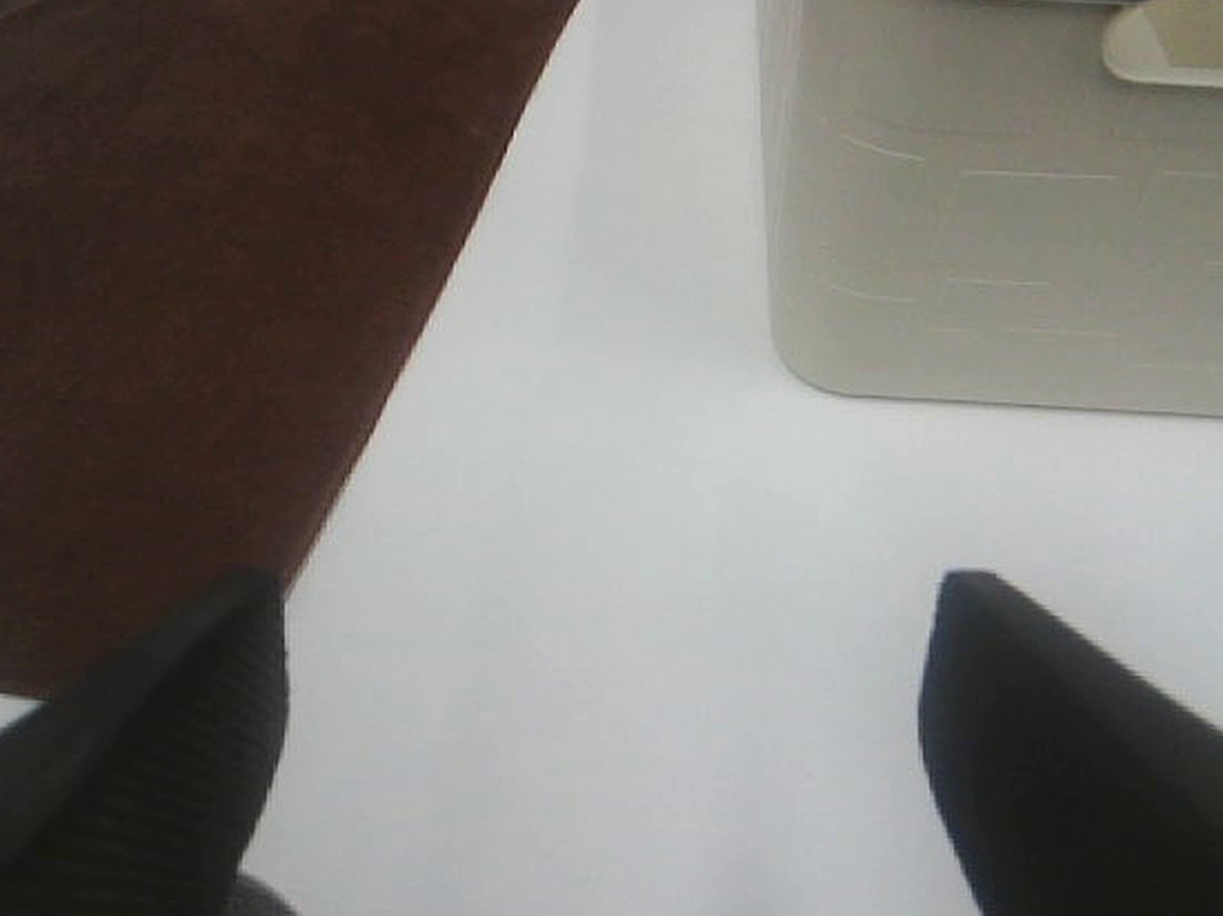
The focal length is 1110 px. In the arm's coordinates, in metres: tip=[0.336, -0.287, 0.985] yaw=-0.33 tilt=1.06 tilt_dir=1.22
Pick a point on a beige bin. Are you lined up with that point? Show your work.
Beige bin: pixel (1041, 74)
Where the gripper would land, going straight down: below the picture
Error right in the picture ≈ 0.124 m
Error up in the picture ≈ 0.198 m
Picture right, in the arm's axes = (cos(yaw), sin(yaw)) = (cos(-0.33), sin(-0.33)) = (0.946, -0.324)
Picture up, in the arm's axes = (-sin(yaw), cos(yaw)) = (0.324, 0.946)
Move = error right * picture right + error up * picture up = 0.124 * (0.946, -0.324) + 0.198 * (0.324, 0.946) = (0.181, 0.147) m
Target = tip + move = (0.336, -0.287) + (0.181, 0.147) = (0.517, -0.140) m
Distance to move = sqrt(0.181^2 + 0.147^2) = 0.233 m
Lined up (within 0.02 m)? 0.233 >= 0.02, so no
